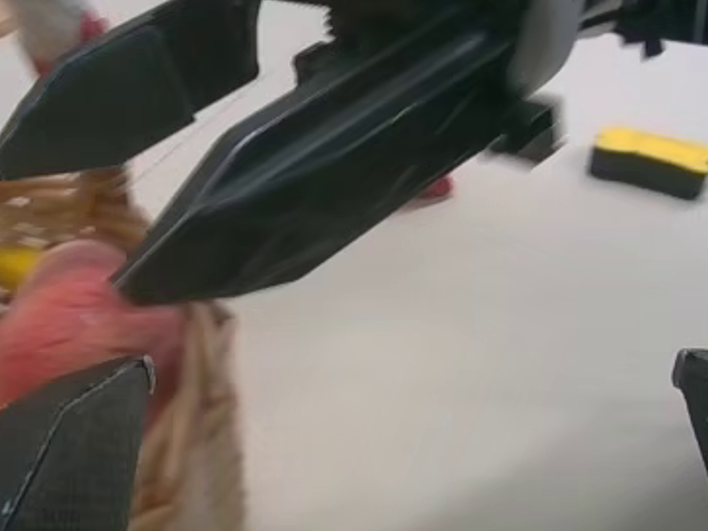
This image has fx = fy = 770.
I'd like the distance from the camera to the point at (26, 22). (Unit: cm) 17.7 cm
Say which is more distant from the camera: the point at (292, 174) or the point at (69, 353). the point at (69, 353)
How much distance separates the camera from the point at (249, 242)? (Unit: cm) 11.2 cm
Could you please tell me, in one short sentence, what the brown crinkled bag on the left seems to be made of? It seems to be made of paper.
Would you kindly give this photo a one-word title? Robotics
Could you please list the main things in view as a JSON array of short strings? ["black robot gripper parts", "rounded pinkish-red object", "brown crinkled bag", "yellow and black block", "white surface"]
